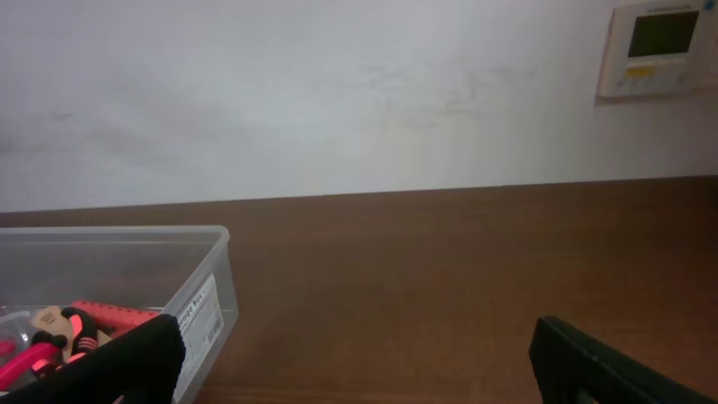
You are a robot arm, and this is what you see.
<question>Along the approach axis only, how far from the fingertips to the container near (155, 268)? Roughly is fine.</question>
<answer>Looks like 23 centimeters.</answer>
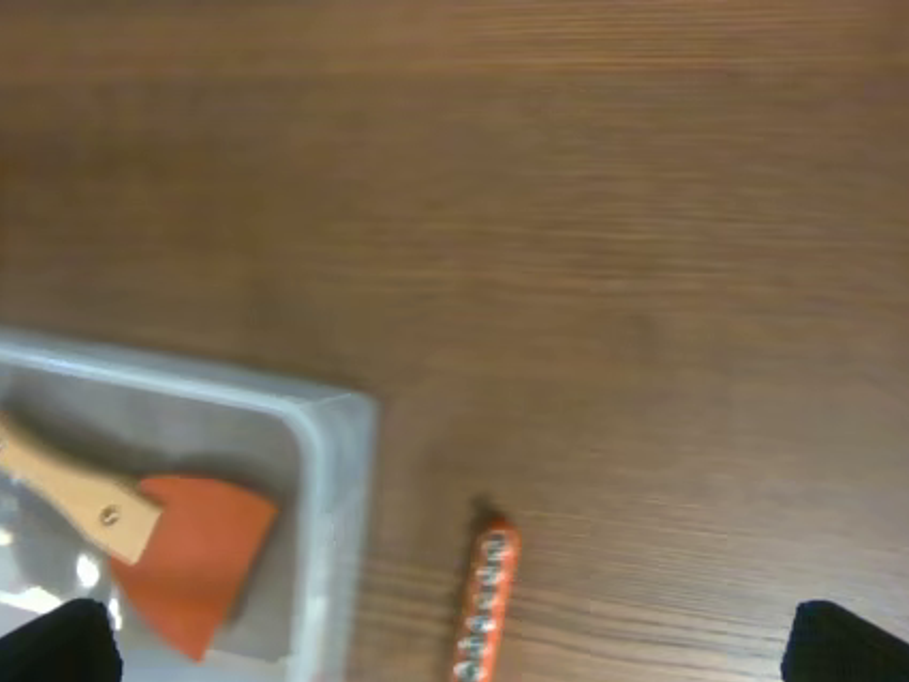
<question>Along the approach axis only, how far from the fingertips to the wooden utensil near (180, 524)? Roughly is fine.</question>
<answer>Looks like 22 centimeters.</answer>
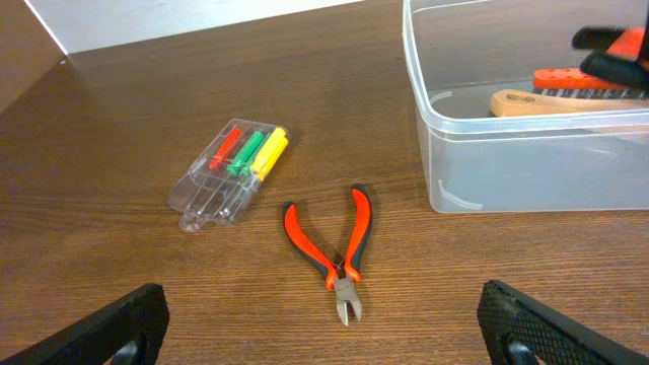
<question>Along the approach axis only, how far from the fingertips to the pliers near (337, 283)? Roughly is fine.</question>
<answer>Looks like 10 centimeters.</answer>
